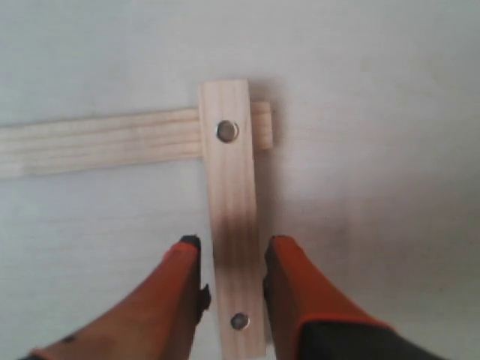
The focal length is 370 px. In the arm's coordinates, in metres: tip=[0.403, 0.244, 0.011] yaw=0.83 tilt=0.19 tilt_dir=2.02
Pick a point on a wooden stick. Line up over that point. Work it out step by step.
Wooden stick: pixel (62, 146)
Going straight down, the gripper lands at: (233, 244)
Gap right in the picture ≈ -0.063 m
Gap up in the picture ≈ 0.033 m
Picture right, in the arm's axes = (cos(yaw), sin(yaw)) = (cos(0.83), sin(0.83)) = (0.675, 0.738)
Picture up, in the arm's axes = (-sin(yaw), cos(yaw)) = (-0.738, 0.675)
Move = gap right × picture right + gap up × picture up = -0.063 × (0.675, 0.738) + 0.033 × (-0.738, 0.675) = (-0.067, -0.024) m
New position = tip + move = (0.403, 0.244) + (-0.067, -0.024) = (0.336, 0.220) m
Length of the move = √((-0.067)² + (-0.024)²) = 0.071 m
Lined up already (within 0.02 m)? 0.071 ≥ 0.02, so no
